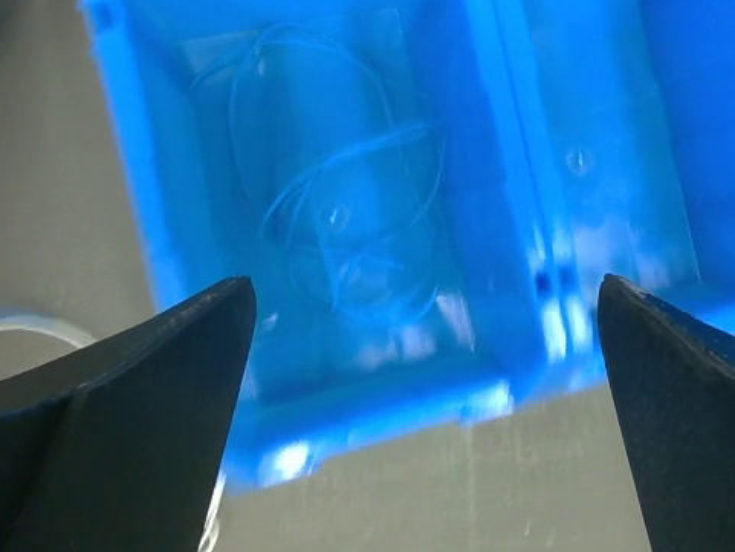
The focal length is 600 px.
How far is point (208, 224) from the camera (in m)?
0.302
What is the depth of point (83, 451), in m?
0.077
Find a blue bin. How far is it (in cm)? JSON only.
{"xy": [298, 54], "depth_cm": 33.5}
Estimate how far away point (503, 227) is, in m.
0.259
